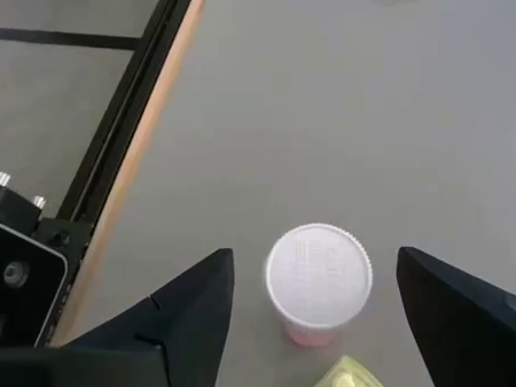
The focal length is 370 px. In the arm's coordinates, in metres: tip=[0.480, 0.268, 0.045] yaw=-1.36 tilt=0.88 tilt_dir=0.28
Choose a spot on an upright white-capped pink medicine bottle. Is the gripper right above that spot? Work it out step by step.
Upright white-capped pink medicine bottle: at (318, 281)
Spot straight below the gripper: (322, 270)
Offset right in the image ≈ -0.002 m
Offset up in the image ≈ -0.009 m
Image right, in the arm's axes = (cos(yaw), sin(yaw)) = (cos(-1.36), sin(-1.36)) = (0.209, -0.978)
Image up, in the arm's axes = (-sin(yaw), cos(yaw)) = (0.978, 0.209)
Move = offset right · image right + offset up · image up = -0.002 · (0.209, -0.978) + (-0.009) · (0.978, 0.209) = (-0.009, 0.000) m
Goal = tip + move = (0.480, 0.268) + (-0.009, 0.000) = (0.471, 0.268) m
Length of the move = √((-0.009)² + 0.000²) = 0.009 m
Lined up (within 0.02 m)? 0.009 < 0.02, so yes
